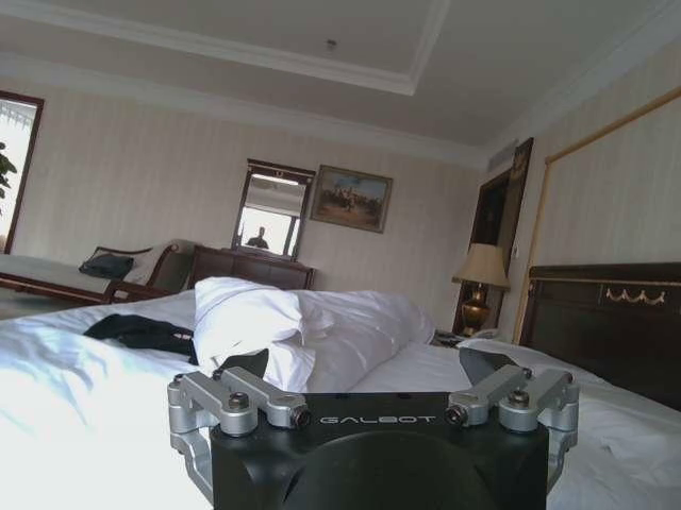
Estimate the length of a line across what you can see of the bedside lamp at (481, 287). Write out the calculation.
Actual size: about 55.3 cm
Edge pixels: (473, 243), (487, 315)
Size in the image = sqrt((487 - 473)^2 + (315 - 243)^2) = 73 px
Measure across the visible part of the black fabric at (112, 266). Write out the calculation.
Actual size: about 42.2 cm
Edge pixels: (84, 262), (130, 269)
Size in the image = sqrt((130 - 84)^2 + (269 - 262)^2) = 47 px
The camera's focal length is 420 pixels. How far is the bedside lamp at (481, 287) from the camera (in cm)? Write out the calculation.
Depth = focal length * actual size / size in the image = 420 * 55.3 / 73 = 318.2 cm
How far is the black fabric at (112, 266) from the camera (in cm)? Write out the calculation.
Depth = focal length * actual size / size in the image = 420 * 42.2 / 47 = 377.1 cm
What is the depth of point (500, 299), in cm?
334.2
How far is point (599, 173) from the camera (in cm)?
230.4
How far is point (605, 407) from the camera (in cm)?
118.5
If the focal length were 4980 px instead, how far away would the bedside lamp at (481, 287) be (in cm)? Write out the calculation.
Depth = focal length * actual size / size in the image = 4980 * 55.3 / 73 = 3772.5 cm
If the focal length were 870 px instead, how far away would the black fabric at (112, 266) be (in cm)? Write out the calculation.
Depth = focal length * actual size / size in the image = 870 * 42.2 / 47 = 781.1 cm
